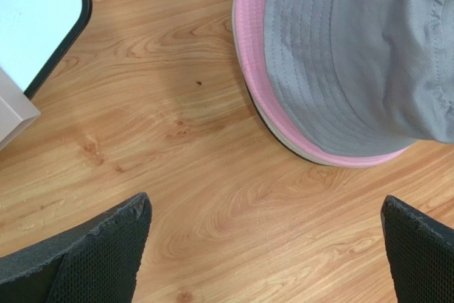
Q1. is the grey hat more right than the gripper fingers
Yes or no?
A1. yes

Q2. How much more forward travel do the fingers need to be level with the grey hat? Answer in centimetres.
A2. around 11.2 centimeters

